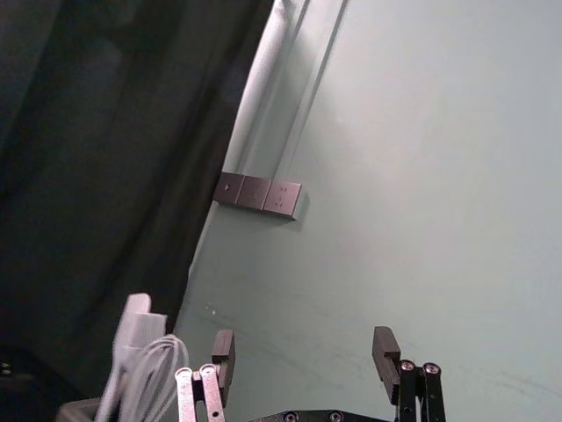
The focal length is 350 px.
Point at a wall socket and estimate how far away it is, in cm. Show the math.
Location: (255, 192)
Edge pixels: (255, 210), (262, 177)
Size in the image = √((262 - 255)² + (210 - 177)²) = 34 px
Physical size ≈ 8.8 cm
Depth = focal length · physical size / size in the image = 350 · 8.8 / 34 = 90.6 cm
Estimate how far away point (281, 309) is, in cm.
82.5
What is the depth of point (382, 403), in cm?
67.7
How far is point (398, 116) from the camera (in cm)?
84.2
